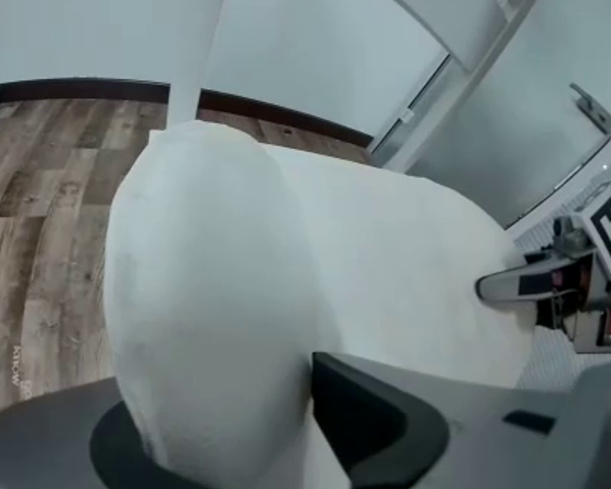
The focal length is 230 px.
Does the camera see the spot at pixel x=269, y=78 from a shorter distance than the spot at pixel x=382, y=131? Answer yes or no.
yes
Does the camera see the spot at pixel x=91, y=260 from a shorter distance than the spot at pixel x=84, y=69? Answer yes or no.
yes
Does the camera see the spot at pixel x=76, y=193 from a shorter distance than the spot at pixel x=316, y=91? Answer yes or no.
yes
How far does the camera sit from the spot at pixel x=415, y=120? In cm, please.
137.4 cm
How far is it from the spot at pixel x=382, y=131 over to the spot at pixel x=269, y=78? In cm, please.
89.1 cm
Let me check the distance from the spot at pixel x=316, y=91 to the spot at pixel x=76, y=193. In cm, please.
122.7 cm
